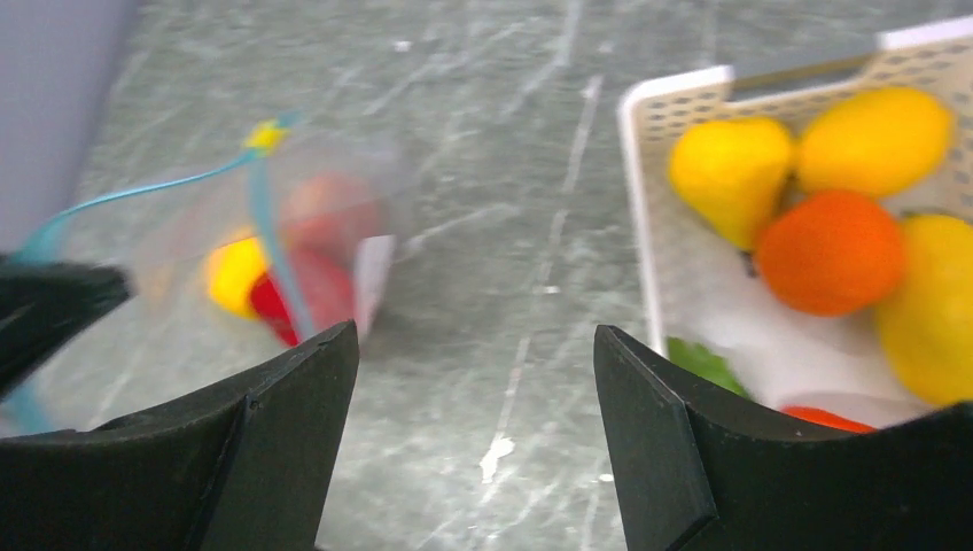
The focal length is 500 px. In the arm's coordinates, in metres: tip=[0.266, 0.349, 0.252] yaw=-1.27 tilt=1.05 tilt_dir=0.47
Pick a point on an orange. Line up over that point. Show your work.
Orange: pixel (829, 258)
Going straight down, the gripper lands at: (578, 346)
Error right in the image ≈ 0.150 m
Error up in the image ≈ 0.048 m
Image right, in the arm's axes = (cos(yaw), sin(yaw)) = (cos(-1.27), sin(-1.27)) = (0.296, -0.955)
Image up, in the arm's axes = (-sin(yaw), cos(yaw)) = (0.955, 0.296)
Move = error right × image right + error up × image up = 0.150 × (0.296, -0.955) + 0.048 × (0.955, 0.296) = (0.090, -0.129) m
Target = tip + move = (0.266, 0.349) + (0.090, -0.129) = (0.356, 0.220) m
Distance to move = √(0.090² + (-0.129)²) = 0.157 m
Already lined up (within 0.02 m)? 0.157 ≥ 0.02, so no
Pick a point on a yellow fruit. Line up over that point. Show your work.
Yellow fruit: pixel (731, 160)
Going straight down, the gripper lands at: (578, 346)
Error right in the image ≈ 0.104 m
Error up in the image ≈ 0.111 m
Image right, in the arm's axes = (cos(yaw), sin(yaw)) = (cos(-1.27), sin(-1.27)) = (0.296, -0.955)
Image up, in the arm's axes = (-sin(yaw), cos(yaw)) = (0.955, 0.296)
Move = error right × image right + error up × image up = 0.104 × (0.296, -0.955) + 0.111 × (0.955, 0.296) = (0.137, -0.066) m
Target = tip + move = (0.266, 0.349) + (0.137, -0.066) = (0.403, 0.283) m
Distance to move = √(0.137² + (-0.066)²) = 0.152 m
Already lined up (within 0.02 m)? 0.152 ≥ 0.02, so no
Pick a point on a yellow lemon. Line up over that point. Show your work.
Yellow lemon: pixel (924, 316)
Going straight down, the gripper lands at: (578, 346)
Error right in the image ≈ 0.201 m
Error up in the image ≈ 0.016 m
Image right, in the arm's axes = (cos(yaw), sin(yaw)) = (cos(-1.27), sin(-1.27)) = (0.296, -0.955)
Image up, in the arm's axes = (-sin(yaw), cos(yaw)) = (0.955, 0.296)
Move = error right × image right + error up × image up = 0.201 × (0.296, -0.955) + 0.016 × (0.955, 0.296) = (0.075, -0.187) m
Target = tip + move = (0.266, 0.349) + (0.075, -0.187) = (0.341, 0.162) m
Distance to move = √(0.075² + (-0.187)²) = 0.201 m
Already lined up (within 0.02 m)? 0.201 ≥ 0.02, so no
